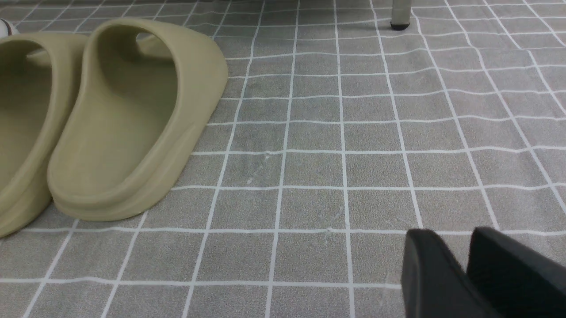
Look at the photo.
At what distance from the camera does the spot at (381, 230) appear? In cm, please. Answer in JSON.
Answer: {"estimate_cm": 26.4}
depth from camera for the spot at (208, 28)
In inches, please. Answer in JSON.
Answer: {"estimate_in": 20.2}
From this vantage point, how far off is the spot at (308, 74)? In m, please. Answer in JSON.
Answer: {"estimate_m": 0.411}
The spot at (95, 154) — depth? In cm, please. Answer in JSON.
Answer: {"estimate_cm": 31.5}
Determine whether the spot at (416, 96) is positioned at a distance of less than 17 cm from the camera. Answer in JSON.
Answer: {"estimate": false}
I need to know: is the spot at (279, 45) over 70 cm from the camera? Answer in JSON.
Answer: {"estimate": false}
